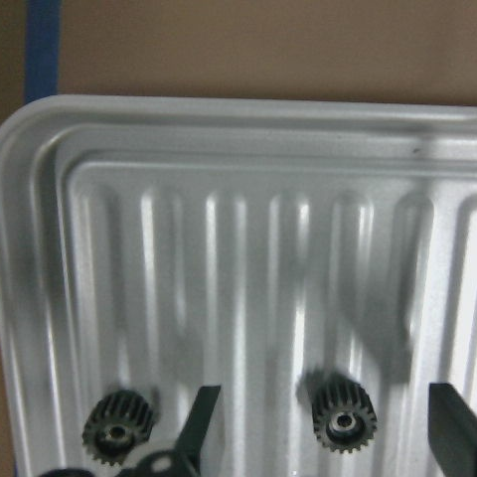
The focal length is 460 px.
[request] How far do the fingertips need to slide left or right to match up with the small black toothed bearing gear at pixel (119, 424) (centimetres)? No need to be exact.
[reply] left: 7
